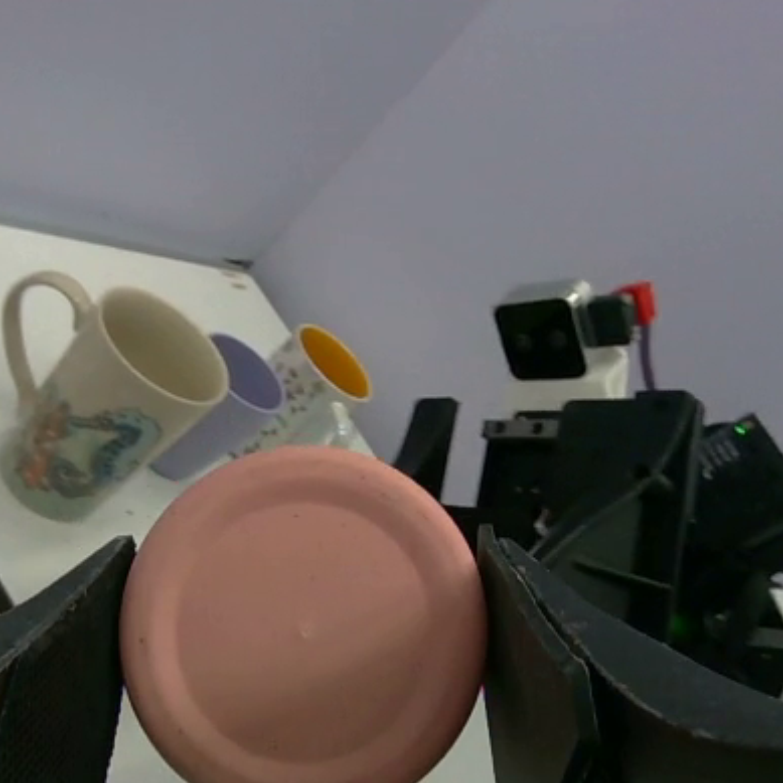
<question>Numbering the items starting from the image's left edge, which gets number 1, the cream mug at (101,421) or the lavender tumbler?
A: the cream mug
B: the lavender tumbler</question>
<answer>A: the cream mug</answer>
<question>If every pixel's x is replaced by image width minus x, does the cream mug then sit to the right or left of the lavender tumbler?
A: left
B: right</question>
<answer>B: right</answer>
